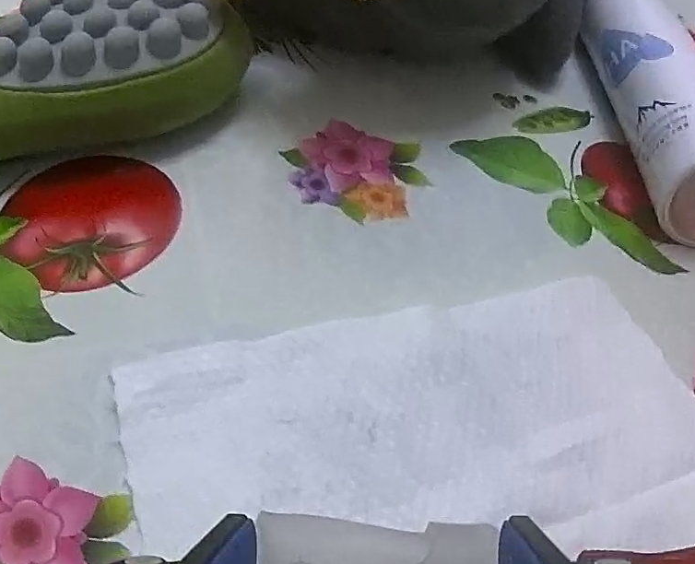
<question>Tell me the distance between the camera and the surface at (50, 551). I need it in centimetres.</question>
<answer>16.0 centimetres</answer>
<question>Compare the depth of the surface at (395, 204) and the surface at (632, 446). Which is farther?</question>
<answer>the surface at (395, 204)</answer>
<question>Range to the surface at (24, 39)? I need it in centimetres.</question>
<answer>23.4 centimetres</answer>
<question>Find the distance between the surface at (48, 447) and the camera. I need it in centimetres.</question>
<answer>18.0 centimetres</answer>
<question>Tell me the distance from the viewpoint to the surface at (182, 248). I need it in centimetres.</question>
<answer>23.4 centimetres</answer>
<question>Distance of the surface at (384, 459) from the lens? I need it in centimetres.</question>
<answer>19.5 centimetres</answer>
